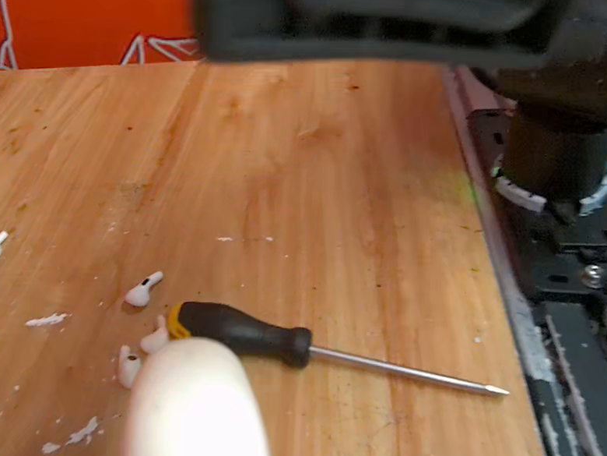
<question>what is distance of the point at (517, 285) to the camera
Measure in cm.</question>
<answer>36.6 cm</answer>
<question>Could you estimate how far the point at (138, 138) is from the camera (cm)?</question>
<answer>49.7 cm</answer>
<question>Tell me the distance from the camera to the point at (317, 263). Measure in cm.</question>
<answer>37.4 cm</answer>
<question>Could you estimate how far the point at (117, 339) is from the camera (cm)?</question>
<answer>32.6 cm</answer>
